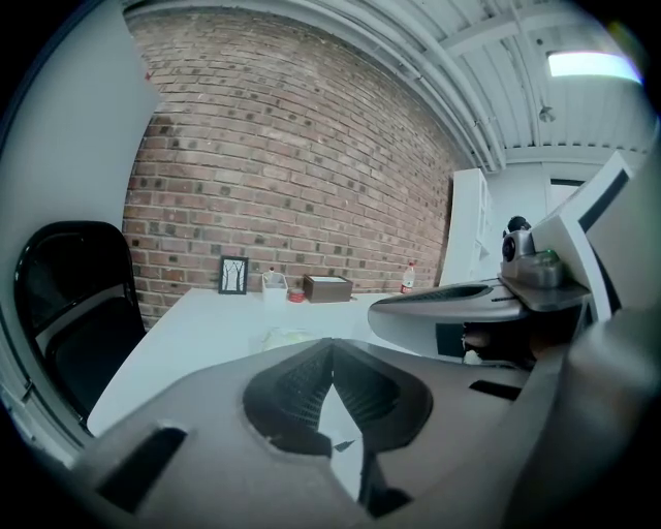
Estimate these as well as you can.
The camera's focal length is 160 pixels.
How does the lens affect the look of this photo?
The wide fisheye lens bends straight lines and leaves the corners dark.
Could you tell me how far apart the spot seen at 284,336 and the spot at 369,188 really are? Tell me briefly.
Roughly 83.3 cm in a straight line.
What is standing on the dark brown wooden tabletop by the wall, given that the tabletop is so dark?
The tabletop is white, not dark brown.
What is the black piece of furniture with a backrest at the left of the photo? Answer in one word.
Chair
